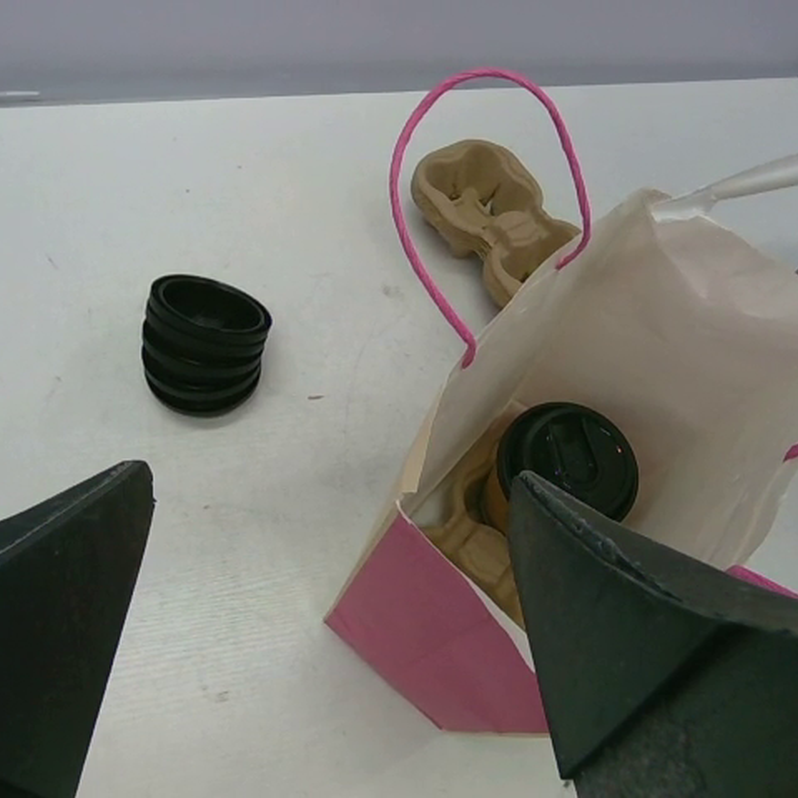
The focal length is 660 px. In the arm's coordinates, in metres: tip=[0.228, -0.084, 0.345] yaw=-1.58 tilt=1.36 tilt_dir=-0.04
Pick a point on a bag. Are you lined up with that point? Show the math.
Bag: at (664, 325)
Where the gripper would land if it went straight down: (276, 652)
Offset right in the image ≈ 0.189 m
Offset up in the image ≈ 0.146 m
Image right, in the arm's axes = (cos(yaw), sin(yaw)) = (cos(-1.58), sin(-1.58)) = (-0.009, -1.000)
Image up, in the arm's axes = (-sin(yaw), cos(yaw)) = (1.000, -0.009)
Move = offset right * image right + offset up * image up = 0.189 * (-0.009, -1.000) + 0.146 * (1.000, -0.009) = (0.144, -0.190) m
New position = tip + move = (0.228, -0.084) + (0.144, -0.190) = (0.372, -0.274) m
Length of the move = sqrt(0.144^2 + (-0.190)^2) = 0.238 m
Lined up (within 0.02 m)? 0.238 >= 0.02, so no
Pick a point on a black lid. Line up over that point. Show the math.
Black lid: at (561, 441)
Where the gripper would land if it went straight down: (276, 652)
Offset right in the image ≈ 0.163 m
Offset up in the image ≈ 0.114 m
Image right, in the arm's axes = (cos(yaw), sin(yaw)) = (cos(-1.58), sin(-1.58)) = (-0.009, -1.000)
Image up, in the arm's axes = (-sin(yaw), cos(yaw)) = (1.000, -0.009)
Move = offset right * image right + offset up * image up = 0.163 * (-0.009, -1.000) + 0.114 * (1.000, -0.009) = (0.113, -0.164) m
New position = tip + move = (0.228, -0.084) + (0.113, -0.164) = (0.341, -0.248) m
Length of the move = sqrt(0.113^2 + (-0.164)^2) = 0.199 m
Already lined up (within 0.02 m)? 0.199 >= 0.02, so no
